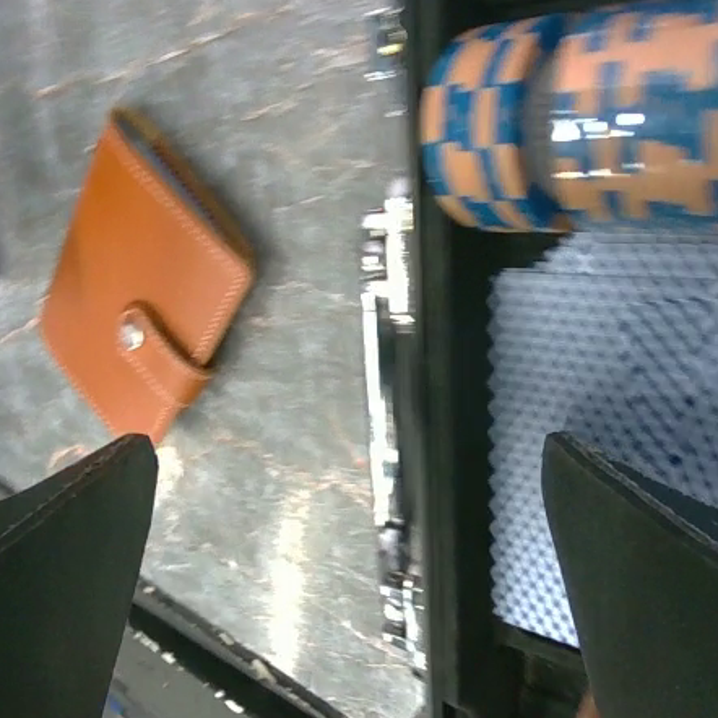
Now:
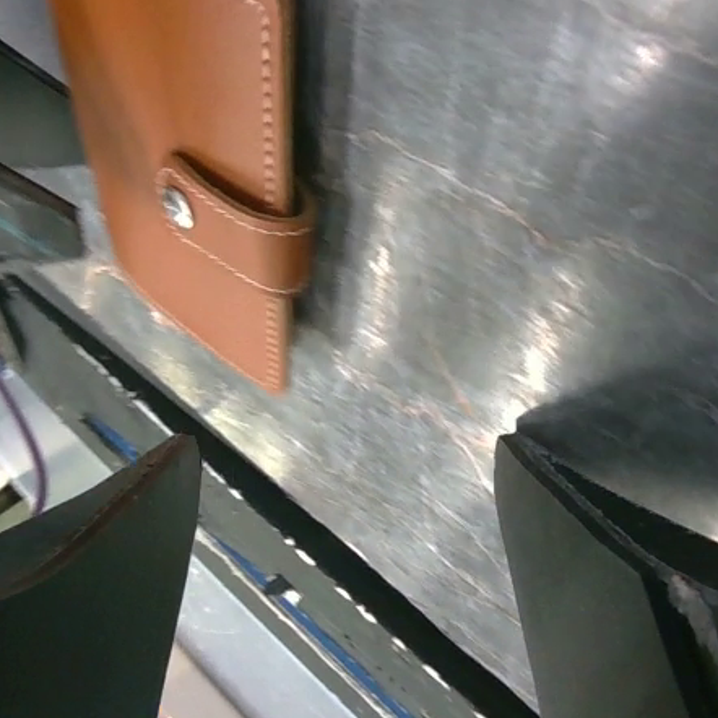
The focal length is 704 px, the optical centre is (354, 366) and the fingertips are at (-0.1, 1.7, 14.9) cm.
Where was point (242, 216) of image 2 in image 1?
[172, 355]
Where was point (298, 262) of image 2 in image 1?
[192, 393]
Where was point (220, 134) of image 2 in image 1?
[179, 308]
